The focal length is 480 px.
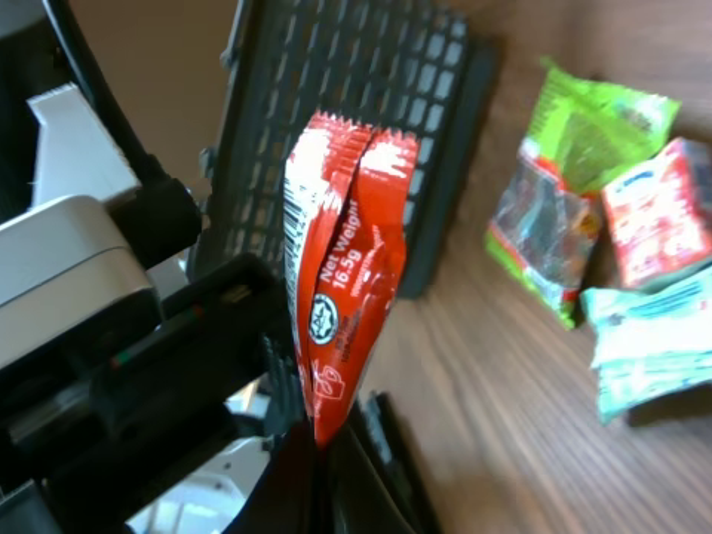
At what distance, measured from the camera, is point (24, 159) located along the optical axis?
14.3cm

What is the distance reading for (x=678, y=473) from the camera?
0.27 meters

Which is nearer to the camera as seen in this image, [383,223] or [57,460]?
[383,223]

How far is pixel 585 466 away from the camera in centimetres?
32.0

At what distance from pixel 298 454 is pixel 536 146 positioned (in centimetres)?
35.9

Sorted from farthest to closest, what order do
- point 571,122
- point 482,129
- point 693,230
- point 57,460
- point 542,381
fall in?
point 482,129, point 542,381, point 571,122, point 693,230, point 57,460

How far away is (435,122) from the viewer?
1.756 ft

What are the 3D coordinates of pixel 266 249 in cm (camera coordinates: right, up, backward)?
(-9.7, 1.8, -50.9)

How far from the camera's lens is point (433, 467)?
1.596 ft

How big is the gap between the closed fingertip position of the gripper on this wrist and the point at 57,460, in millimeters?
94

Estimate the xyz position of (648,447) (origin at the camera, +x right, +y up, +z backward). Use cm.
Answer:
(16.5, -10.2, -28.2)

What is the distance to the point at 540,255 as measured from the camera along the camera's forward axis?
35.9 cm

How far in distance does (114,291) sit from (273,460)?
0.04 metres

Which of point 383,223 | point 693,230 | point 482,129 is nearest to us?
point 383,223

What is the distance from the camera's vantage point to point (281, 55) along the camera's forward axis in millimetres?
463

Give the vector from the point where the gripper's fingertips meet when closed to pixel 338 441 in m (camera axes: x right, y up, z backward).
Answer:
(0.004, 0.006, 0.015)

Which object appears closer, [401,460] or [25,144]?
[25,144]

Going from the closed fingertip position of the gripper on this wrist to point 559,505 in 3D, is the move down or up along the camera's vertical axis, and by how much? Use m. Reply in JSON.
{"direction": "down", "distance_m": 0.125}

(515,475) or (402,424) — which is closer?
(515,475)

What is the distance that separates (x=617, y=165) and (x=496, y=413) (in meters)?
0.22

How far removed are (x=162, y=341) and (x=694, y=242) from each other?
0.842 ft

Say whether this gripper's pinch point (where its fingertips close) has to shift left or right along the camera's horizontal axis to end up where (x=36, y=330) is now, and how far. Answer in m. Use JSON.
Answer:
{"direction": "left", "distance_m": 0.050}

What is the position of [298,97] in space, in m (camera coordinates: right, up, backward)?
(-0.058, 0.171, -0.481)

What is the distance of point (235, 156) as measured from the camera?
1.551 ft

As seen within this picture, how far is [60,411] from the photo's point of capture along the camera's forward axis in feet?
0.42

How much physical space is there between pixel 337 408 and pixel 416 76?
1.628ft

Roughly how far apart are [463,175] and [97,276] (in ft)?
1.67
